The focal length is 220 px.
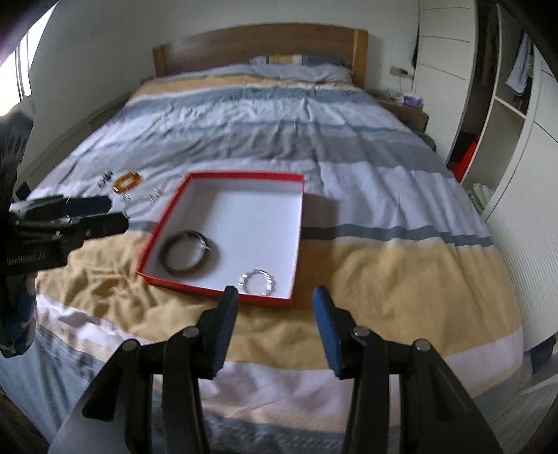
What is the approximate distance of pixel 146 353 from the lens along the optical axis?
63 mm

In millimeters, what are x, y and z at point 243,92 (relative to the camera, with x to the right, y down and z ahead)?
(-169, -744, 933)

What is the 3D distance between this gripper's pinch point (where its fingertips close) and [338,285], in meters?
0.14

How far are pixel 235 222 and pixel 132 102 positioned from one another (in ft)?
5.06

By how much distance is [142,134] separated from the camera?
0.63 m

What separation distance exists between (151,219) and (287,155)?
30.4 centimetres

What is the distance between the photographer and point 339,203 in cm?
33.5

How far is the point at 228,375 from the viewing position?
0.18 metres

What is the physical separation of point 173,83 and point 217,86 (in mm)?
402

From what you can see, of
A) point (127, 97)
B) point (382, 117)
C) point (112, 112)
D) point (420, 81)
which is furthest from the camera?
point (127, 97)

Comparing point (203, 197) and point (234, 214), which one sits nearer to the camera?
point (234, 214)

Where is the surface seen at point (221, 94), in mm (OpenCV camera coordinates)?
(-286, -741, 928)

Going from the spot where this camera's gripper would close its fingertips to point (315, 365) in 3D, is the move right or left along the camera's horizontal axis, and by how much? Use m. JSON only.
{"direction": "right", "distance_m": 0.039}

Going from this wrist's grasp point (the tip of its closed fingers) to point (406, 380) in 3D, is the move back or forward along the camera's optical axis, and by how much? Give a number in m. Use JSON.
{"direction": "back", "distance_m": 0.078}

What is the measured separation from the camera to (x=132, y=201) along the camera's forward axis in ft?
1.23

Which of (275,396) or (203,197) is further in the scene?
(203,197)

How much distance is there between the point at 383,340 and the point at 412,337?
185mm

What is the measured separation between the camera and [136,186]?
40.8cm

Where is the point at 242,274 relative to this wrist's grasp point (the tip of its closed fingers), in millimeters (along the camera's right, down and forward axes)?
(-45, 14, 141)

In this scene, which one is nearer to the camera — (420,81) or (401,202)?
(401,202)

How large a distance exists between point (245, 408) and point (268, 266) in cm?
17.6

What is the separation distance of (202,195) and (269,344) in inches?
10.96

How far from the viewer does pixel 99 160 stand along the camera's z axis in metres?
0.54

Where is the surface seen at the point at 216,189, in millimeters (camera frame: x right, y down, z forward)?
(-109, -82, 371)

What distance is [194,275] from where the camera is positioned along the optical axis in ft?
0.89

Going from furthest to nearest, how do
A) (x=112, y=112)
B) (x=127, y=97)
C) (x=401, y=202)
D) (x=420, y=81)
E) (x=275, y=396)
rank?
1. (x=127, y=97)
2. (x=112, y=112)
3. (x=420, y=81)
4. (x=401, y=202)
5. (x=275, y=396)

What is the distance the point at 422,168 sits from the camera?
0.40 meters
